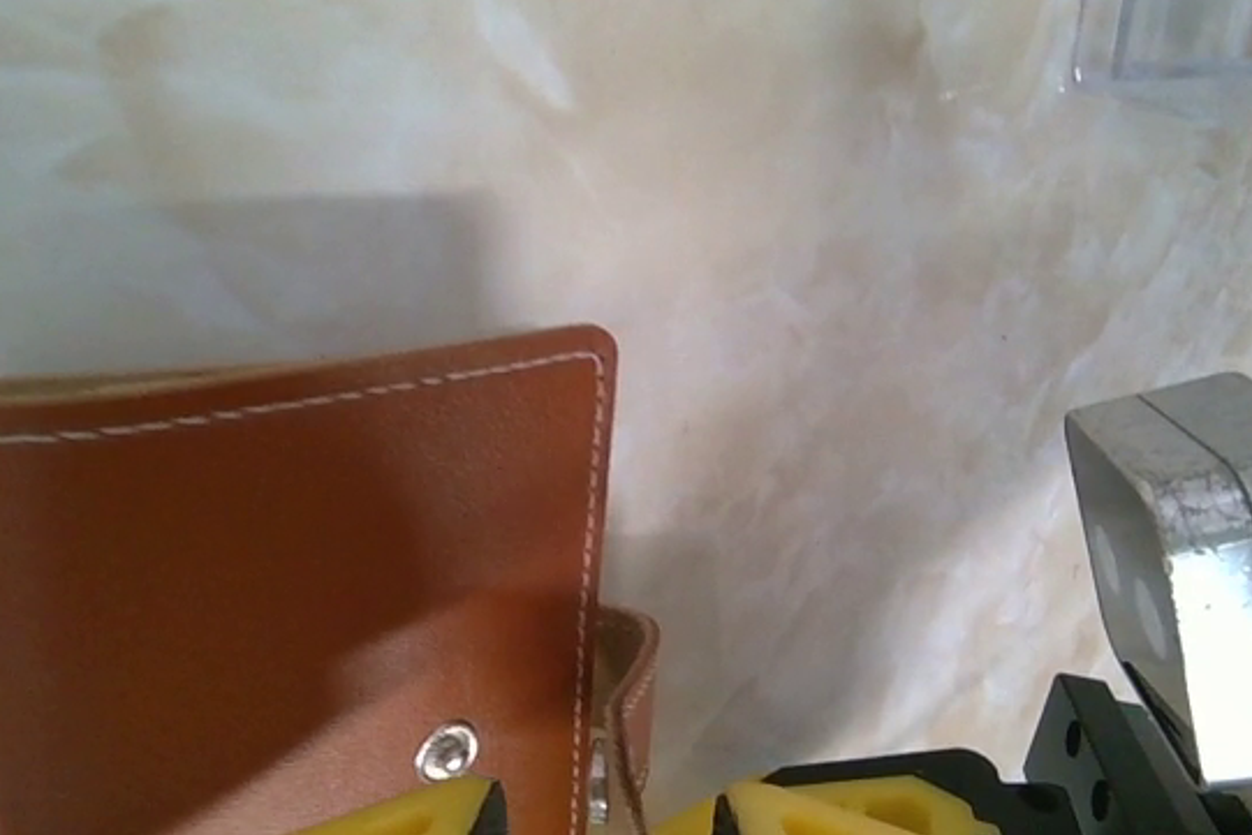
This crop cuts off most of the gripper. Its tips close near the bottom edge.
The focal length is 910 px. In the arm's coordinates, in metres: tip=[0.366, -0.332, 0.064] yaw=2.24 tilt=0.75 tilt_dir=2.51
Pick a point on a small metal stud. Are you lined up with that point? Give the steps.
Small metal stud: pixel (445, 748)
Going straight down, the gripper lands at: (419, 690)
Gap right in the picture ≈ 0.003 m
Gap up in the picture ≈ -0.010 m
Picture right, in the arm's axes = (cos(yaw), sin(yaw)) = (cos(2.24), sin(2.24)) = (-0.620, 0.784)
Picture up, in the arm's axes = (-sin(yaw), cos(yaw)) = (-0.784, -0.620)
Move = gap right * picture right + gap up * picture up = 0.003 * (-0.620, 0.784) + (-0.010) * (-0.784, -0.620) = (0.006, 0.009) m
Goal = tip + move = (0.366, -0.332) + (0.006, 0.009) = (0.372, -0.323) m
Distance to move = sqrt(0.006^2 + 0.009^2) = 0.011 m
Lined up (within 0.02 m)? 0.011 < 0.02, so yes
